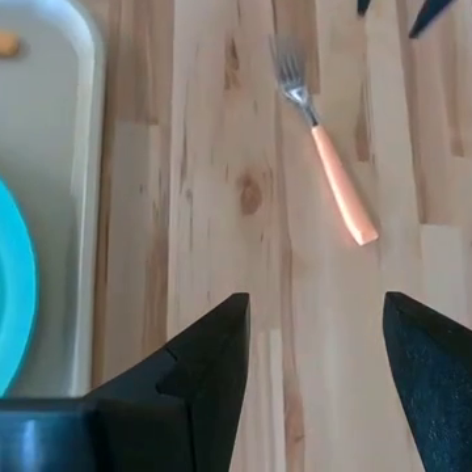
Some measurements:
Operator: aligned with the fork at pixel (319,139) within 1 cm?
Robot: nope
Operator: I need the approach-axis distance from the fingertips to the fork at pixel (319,139). (Unit: centimeters) Number only.
Robot: 28.6
